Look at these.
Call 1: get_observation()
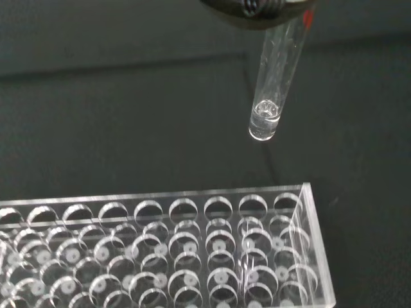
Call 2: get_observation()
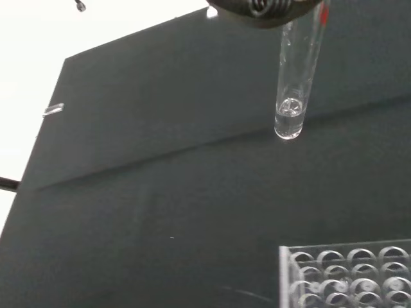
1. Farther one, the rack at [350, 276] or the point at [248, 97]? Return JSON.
{"answer": "point at [248, 97]"}
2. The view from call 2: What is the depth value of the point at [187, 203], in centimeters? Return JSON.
{"answer_cm": 51.1}
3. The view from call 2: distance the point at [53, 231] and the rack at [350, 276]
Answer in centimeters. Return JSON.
{"answer_cm": 41.6}
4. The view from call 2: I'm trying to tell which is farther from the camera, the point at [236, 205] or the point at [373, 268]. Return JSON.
{"answer": "point at [236, 205]"}
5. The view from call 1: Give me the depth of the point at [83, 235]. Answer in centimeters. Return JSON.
{"answer_cm": 33.2}
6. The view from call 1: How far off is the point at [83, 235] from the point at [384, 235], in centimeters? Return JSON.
{"answer_cm": 25.0}
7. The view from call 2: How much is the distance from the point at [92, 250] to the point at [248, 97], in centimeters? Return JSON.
{"answer_cm": 30.7}
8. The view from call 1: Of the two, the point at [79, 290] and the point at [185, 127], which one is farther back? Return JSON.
{"answer": "point at [185, 127]"}
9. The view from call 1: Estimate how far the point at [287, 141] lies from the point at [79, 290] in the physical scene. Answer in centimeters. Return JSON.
{"answer_cm": 22.7}
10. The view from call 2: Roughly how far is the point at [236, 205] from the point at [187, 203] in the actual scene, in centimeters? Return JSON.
{"answer_cm": 6.9}
